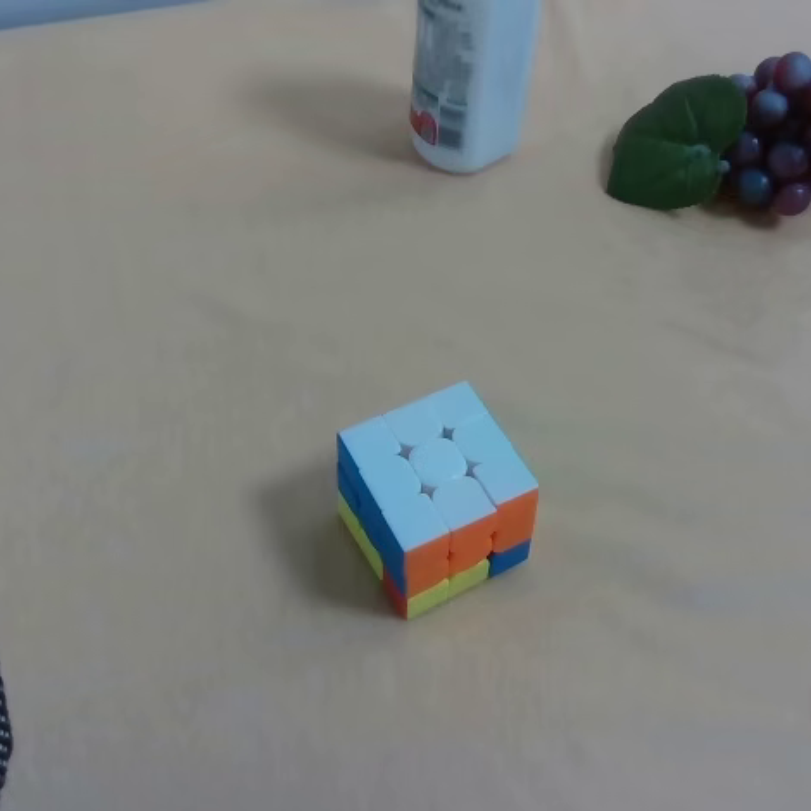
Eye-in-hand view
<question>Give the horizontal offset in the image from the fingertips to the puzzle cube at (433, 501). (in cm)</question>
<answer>Relative to the jaws, the side-to-side position of the puzzle cube at (433, 501) is 1.8 centimeters right.</answer>
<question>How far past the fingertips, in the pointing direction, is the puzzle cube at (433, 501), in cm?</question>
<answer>The forward distance from the fingertips along the tool axis to the puzzle cube at (433, 501) is 21.8 centimeters.</answer>
